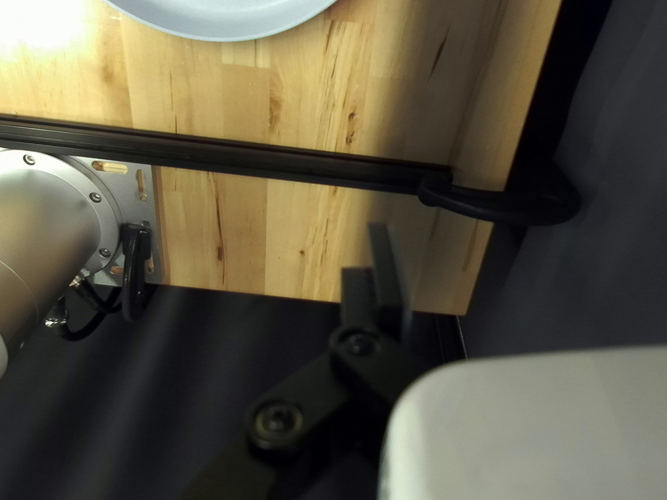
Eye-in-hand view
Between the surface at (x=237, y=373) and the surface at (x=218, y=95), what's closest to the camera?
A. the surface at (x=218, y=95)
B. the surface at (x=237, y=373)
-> A
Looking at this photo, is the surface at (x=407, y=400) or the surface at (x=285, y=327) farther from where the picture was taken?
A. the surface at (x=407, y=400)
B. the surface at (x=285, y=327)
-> B
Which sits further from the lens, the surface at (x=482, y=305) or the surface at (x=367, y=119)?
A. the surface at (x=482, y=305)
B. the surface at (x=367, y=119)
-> A
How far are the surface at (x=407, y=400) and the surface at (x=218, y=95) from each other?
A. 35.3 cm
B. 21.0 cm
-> A
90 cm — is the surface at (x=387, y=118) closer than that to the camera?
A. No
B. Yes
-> B
